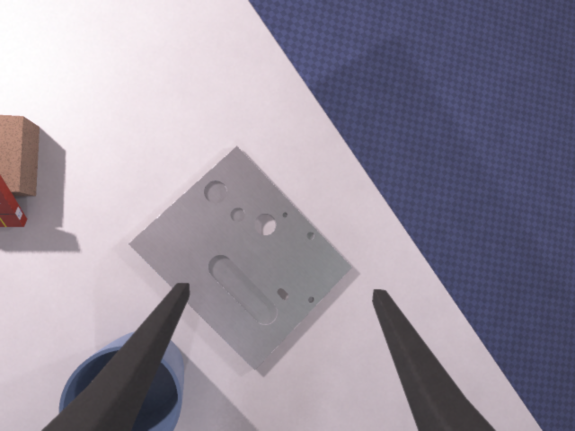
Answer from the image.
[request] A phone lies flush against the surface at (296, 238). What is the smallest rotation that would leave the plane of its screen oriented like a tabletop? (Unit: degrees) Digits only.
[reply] 0
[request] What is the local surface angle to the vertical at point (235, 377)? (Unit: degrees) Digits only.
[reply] 90
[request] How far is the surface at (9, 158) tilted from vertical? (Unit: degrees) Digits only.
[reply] 90
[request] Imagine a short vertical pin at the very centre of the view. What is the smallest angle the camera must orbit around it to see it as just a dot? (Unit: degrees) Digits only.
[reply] 11
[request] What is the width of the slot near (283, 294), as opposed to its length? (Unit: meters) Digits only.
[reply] 0.01
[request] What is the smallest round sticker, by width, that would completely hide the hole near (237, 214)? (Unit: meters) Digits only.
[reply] 0.02
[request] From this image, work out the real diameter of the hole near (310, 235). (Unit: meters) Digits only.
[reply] 0.01
